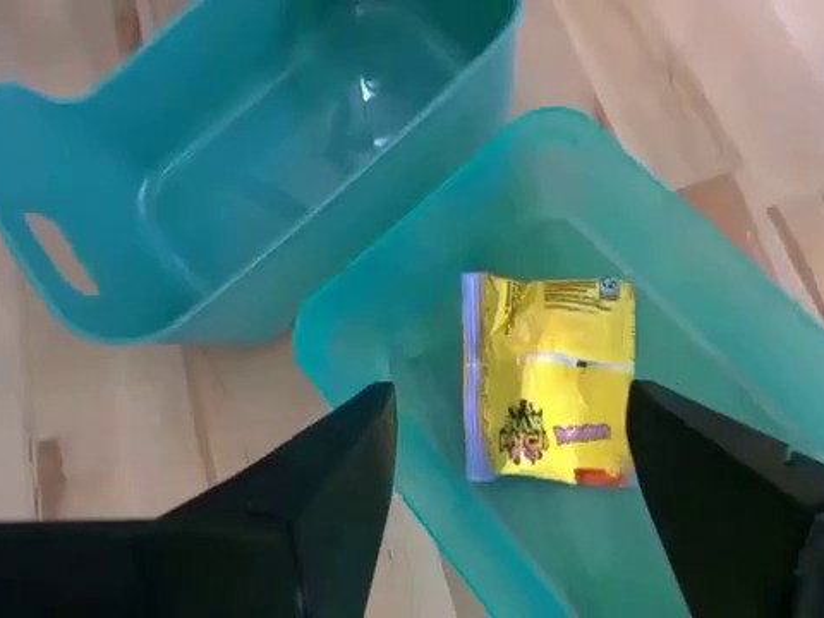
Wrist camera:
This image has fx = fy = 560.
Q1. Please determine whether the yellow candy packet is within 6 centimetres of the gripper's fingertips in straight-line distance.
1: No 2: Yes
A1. 1

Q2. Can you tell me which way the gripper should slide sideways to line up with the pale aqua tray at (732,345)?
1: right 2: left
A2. 1

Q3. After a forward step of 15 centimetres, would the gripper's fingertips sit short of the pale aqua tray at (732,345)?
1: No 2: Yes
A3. 1

